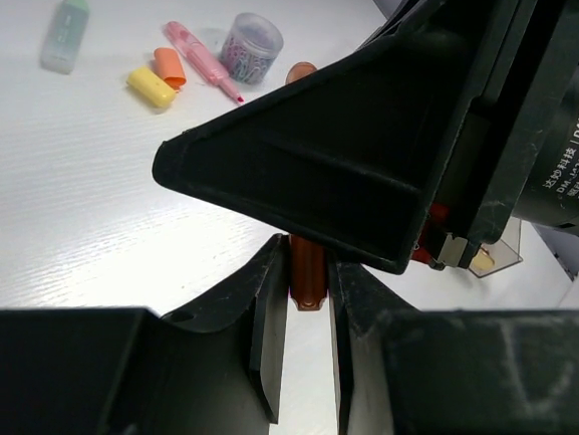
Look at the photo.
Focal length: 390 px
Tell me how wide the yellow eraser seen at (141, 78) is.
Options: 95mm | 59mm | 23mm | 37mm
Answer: 23mm
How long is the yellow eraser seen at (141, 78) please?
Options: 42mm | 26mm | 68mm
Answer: 42mm
